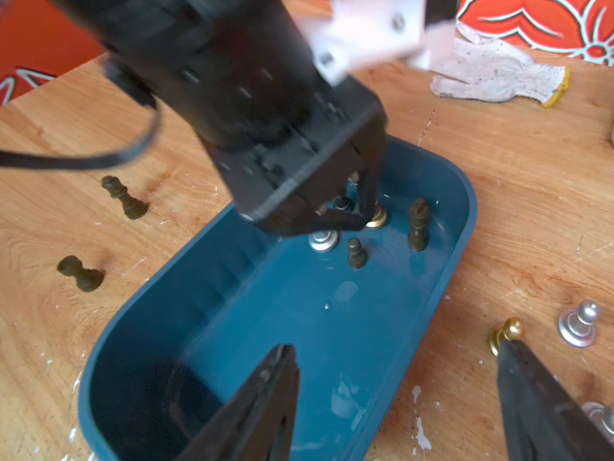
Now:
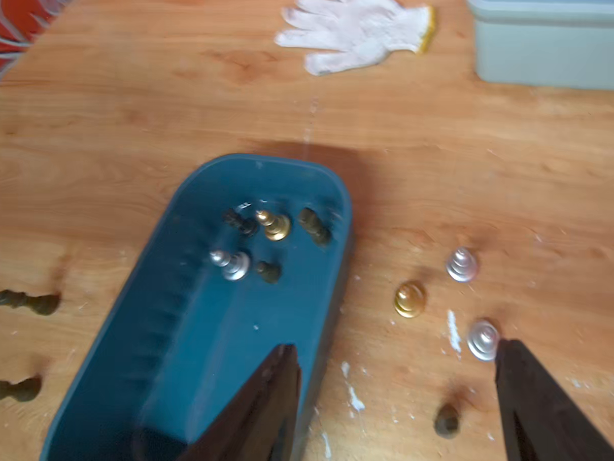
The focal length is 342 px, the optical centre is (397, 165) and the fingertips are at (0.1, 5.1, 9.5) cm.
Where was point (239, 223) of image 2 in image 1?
[340, 196]
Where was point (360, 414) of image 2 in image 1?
[424, 455]
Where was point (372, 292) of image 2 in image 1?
[461, 318]
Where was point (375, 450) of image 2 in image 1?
out of view
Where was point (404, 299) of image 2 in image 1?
[498, 340]
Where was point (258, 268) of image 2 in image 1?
[348, 247]
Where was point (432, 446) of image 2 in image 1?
out of view
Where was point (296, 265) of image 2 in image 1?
[384, 259]
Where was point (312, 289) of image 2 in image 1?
[398, 289]
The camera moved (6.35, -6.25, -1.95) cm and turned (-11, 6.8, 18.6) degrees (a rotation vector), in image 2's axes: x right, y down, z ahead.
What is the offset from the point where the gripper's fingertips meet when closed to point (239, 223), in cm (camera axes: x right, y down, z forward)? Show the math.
Same point in image 1: (340, 196)
Lens distortion: small
With the camera's turn undone = (340, 196) rotated by (11, -6.8, -18.6) degrees = (301, 155)
Disparity in y = 155 - 223 = -68 px
Pixels from centre = 155 - 165 = -10 px
Depth = (focal length × move down - pixels from centre × move ahead) / disparity = (342 × (-6.25) - (-10) × (-1.95)) / (-68) = (-2137.5 - 19.5) / (-68) = -2157 / (-68) = 31.7 cm
Right of the camera ≈ -14.7 cm
Down from the camera ≈ 5.0 cm
From the fingertips = (right, down, depth) - fingertips = (-14.7, 5.0, 31.7) - (0.1, 5.1, 9.5) = (-14.8, -0.1, 22.2) cm
Would the fingertips close on that exact spot? no
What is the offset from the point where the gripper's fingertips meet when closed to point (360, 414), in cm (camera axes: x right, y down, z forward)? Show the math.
Same point in image 1: (424, 455)
Lens distortion: small
With the camera's turn undone = (424, 455) rotated by (11, -6.8, -18.6) degrees = (452, 341)
Disparity in x = 452 - 360 = 92 px
Pixels from centre = 452 - 397 = 55 px
Depth = (focal length × move right - pixels from centre × move ahead) / disparity = (342 × 6.35 - 55 × (-1.95)) / 92 = (2171.7 - (-107.25)) / 92 = 2278.95 / 92 = 24.8 cm
Right of the camera ≈ -2.7 cm
Down from the camera ≈ 16.9 cm
From the fingertips = (right, down, depth) - fingertips = (-2.7, 16.9, 24.8) - (0.1, 5.1, 9.5) = (-2.8, 11.8, 15.3) cm
Would the fingertips close on that exact spot? no
